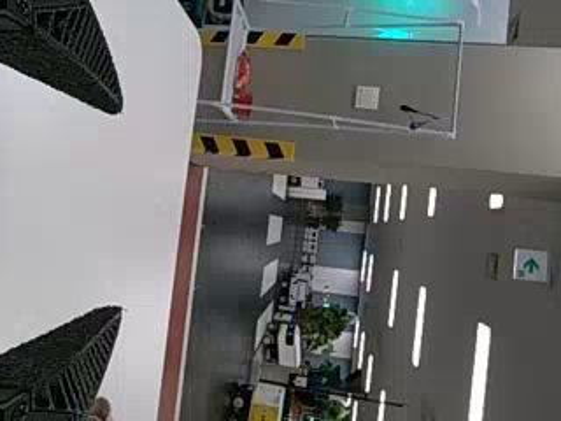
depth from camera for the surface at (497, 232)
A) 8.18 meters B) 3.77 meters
B)
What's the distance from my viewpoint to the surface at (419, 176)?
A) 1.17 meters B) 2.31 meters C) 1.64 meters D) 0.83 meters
B)
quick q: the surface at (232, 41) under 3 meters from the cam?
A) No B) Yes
B)
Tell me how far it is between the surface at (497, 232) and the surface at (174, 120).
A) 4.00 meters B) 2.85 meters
A)
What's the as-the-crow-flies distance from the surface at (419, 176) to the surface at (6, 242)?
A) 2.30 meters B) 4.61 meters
A)
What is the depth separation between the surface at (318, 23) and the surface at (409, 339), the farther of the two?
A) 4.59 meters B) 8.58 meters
A)
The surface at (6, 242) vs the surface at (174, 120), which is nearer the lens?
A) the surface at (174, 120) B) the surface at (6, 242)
B)
